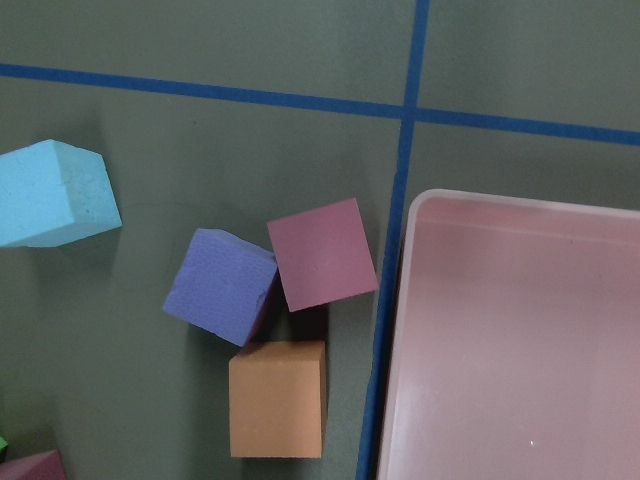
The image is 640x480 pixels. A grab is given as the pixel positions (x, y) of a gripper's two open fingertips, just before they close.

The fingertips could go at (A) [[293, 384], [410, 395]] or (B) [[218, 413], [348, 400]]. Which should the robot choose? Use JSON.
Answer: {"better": "B", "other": "finger_hits_object"}

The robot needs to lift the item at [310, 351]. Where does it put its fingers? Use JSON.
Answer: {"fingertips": [[225, 393], [340, 393]]}

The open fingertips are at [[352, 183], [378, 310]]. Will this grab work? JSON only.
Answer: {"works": true}

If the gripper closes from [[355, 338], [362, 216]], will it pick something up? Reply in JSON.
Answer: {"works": false, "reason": "finger_hits_object"}

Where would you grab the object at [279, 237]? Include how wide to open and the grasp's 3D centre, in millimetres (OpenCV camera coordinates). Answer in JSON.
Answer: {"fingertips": [[269, 270], [382, 241]], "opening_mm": 80, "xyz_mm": [4, 12, 316]}

